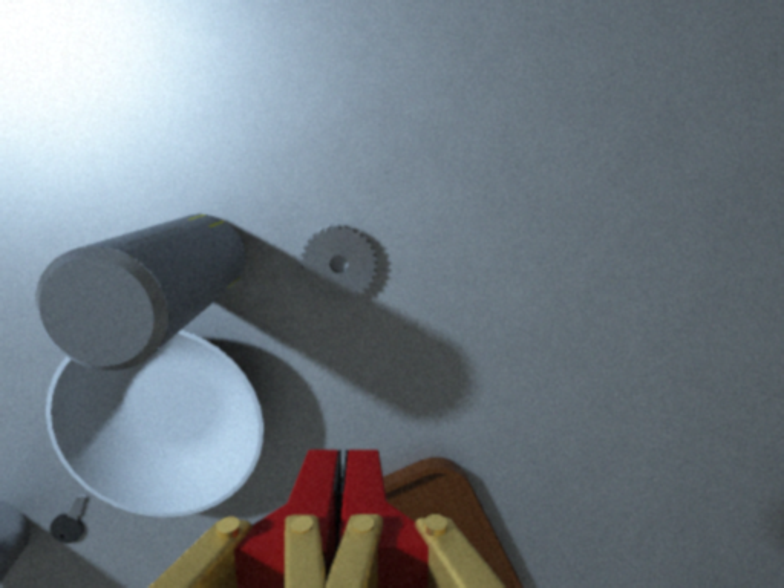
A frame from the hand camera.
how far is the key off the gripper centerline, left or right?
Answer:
left by 0.223 m
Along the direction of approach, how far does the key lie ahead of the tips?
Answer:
0.202 m
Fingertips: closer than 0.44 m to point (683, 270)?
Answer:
yes
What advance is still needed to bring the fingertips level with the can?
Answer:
0.078 m
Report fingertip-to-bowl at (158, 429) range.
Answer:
0.273 m
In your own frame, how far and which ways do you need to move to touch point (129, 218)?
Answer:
left by 0.151 m, up by 0.043 m, forward by 0.212 m
